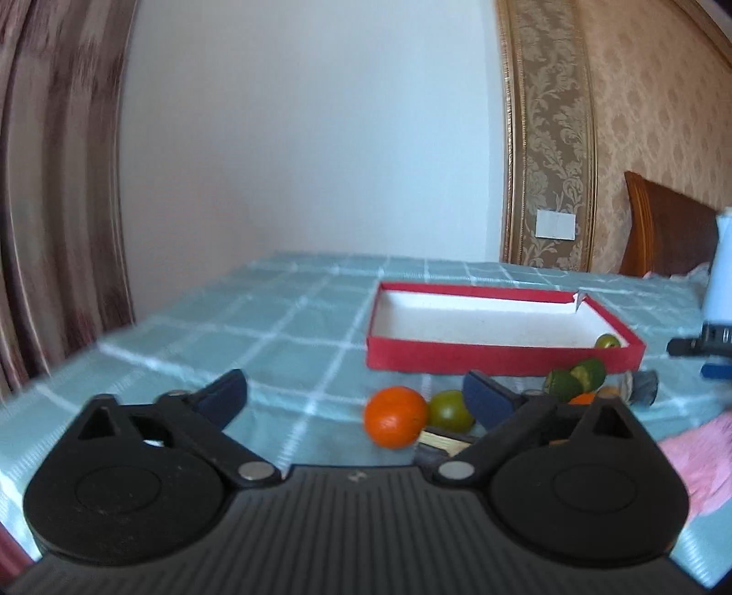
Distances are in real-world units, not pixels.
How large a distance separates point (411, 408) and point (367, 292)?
351 mm

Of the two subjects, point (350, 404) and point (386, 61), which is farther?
point (386, 61)

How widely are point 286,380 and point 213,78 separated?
984mm

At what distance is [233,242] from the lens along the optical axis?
0.980 meters

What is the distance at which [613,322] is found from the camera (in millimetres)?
349

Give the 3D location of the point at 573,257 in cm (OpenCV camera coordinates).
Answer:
(74.5, -11.1, 100.5)

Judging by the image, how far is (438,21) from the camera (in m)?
0.834

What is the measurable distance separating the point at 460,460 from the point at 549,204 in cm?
111.0

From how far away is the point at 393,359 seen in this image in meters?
0.304

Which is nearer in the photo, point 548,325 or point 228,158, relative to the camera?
point 548,325

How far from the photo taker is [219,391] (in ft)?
0.370

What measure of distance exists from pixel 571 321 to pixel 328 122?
32.59 inches

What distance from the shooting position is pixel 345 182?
96.8 cm

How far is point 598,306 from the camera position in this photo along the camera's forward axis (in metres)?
0.396

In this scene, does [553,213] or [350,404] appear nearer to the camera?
[350,404]

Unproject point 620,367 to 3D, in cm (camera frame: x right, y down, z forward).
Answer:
(27.9, 8.2, 27.6)

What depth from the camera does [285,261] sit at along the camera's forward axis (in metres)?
0.764
